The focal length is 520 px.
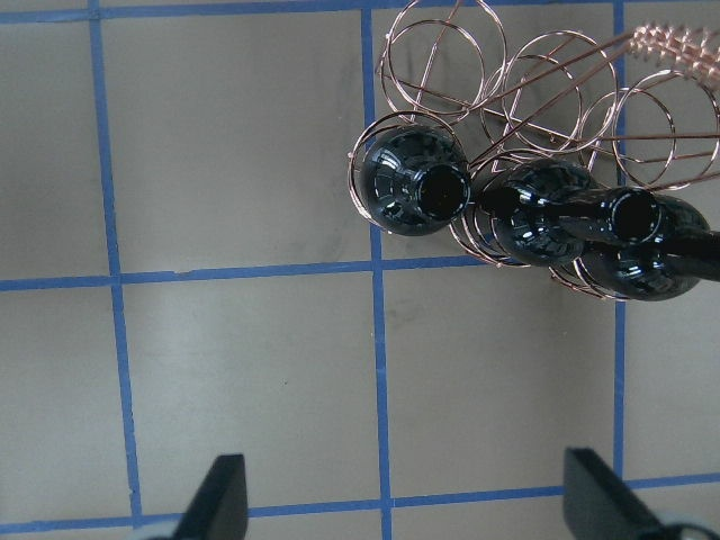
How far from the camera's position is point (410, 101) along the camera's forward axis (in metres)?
0.483

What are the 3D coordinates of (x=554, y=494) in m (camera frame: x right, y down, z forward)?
(0.190, 0.231, 0.526)

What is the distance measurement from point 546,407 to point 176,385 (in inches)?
14.26

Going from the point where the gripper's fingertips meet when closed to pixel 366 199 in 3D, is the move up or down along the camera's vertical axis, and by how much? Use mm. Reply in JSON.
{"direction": "up", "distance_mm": 103}

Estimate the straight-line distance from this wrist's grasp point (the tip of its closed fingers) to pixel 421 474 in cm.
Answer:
38.9

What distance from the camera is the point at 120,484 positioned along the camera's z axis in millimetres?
505

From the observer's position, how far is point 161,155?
0.475 meters

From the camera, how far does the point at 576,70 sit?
48.4cm

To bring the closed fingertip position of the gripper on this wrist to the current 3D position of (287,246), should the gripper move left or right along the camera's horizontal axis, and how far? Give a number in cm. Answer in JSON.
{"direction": "left", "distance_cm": 8.5}

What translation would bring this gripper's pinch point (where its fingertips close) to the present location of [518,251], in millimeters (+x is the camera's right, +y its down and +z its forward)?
(88, -70, 178)

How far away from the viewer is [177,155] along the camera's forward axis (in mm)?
476

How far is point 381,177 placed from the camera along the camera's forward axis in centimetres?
32.2

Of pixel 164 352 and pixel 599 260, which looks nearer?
pixel 599 260

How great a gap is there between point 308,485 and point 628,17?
54.1cm

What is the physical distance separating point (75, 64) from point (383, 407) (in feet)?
1.393

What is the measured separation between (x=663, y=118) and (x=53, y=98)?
56.5 centimetres

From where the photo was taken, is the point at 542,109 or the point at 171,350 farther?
the point at 171,350

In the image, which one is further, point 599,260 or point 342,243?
point 342,243

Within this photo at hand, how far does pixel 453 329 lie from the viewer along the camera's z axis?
1.654ft

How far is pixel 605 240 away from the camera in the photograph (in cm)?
25.6

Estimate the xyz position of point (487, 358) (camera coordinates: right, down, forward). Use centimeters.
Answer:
(11.8, 9.0, 50.9)

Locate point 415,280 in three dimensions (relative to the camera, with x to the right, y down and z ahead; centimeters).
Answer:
(4.7, 1.3, 49.8)

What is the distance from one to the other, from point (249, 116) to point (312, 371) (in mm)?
246

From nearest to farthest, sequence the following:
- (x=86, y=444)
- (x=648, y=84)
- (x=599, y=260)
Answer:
(x=599, y=260), (x=648, y=84), (x=86, y=444)

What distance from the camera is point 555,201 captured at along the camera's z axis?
1.022 feet

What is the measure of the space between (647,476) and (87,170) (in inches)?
24.55

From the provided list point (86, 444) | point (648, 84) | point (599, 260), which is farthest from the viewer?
point (86, 444)
